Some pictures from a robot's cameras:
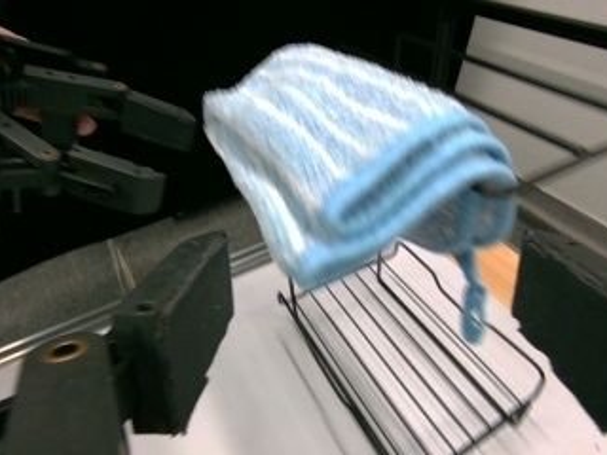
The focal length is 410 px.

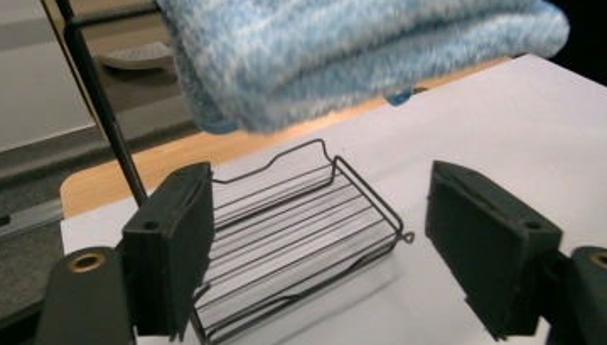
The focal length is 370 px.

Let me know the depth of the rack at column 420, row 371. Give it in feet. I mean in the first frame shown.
1.2
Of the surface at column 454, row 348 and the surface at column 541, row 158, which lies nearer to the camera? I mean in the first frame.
surface at column 454, row 348
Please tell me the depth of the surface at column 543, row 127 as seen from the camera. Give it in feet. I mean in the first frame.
4.4
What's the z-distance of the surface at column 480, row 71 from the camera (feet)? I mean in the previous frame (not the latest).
4.8
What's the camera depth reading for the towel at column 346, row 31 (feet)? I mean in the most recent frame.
0.4
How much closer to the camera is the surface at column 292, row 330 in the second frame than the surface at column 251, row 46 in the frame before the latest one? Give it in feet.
3.0
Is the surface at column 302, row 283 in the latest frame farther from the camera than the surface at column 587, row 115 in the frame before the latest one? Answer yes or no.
No.
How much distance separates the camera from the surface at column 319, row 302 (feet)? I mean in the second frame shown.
1.1
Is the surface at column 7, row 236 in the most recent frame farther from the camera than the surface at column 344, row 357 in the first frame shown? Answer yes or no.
Yes.
